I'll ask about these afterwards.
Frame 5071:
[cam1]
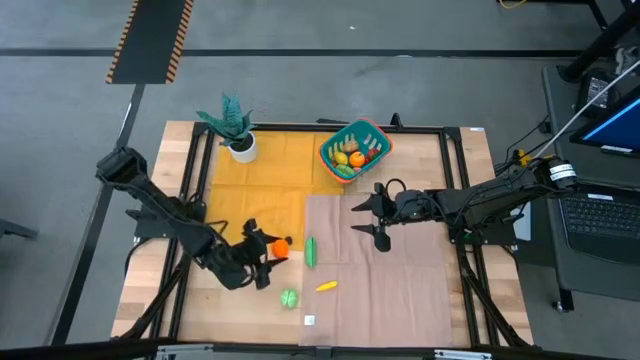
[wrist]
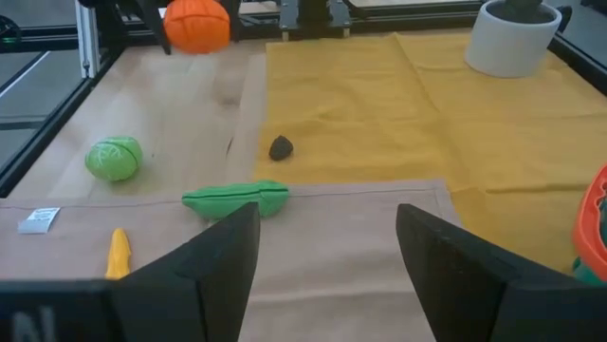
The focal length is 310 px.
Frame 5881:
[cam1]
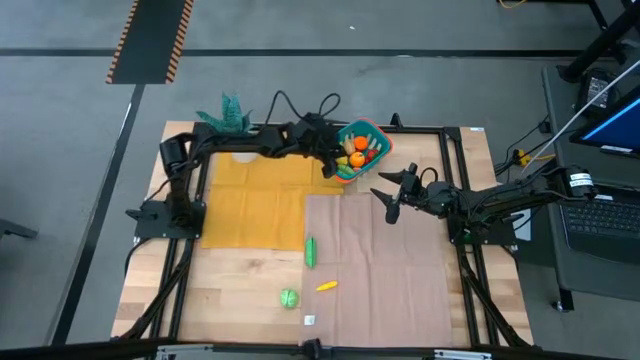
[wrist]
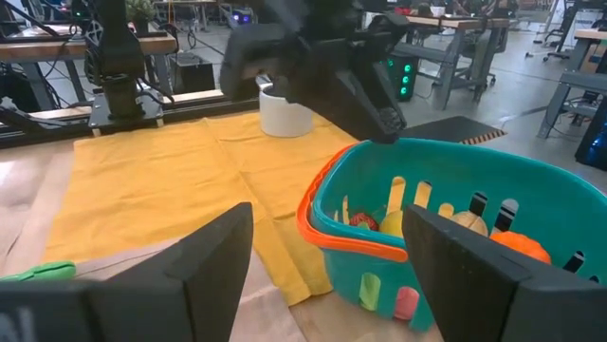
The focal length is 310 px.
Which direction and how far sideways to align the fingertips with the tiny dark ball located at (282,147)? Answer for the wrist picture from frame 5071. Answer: left by 0.03 metres
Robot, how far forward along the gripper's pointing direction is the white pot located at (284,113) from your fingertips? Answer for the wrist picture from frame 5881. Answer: 0.44 metres
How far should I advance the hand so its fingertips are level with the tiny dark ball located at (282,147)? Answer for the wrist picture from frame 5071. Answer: 0.23 metres
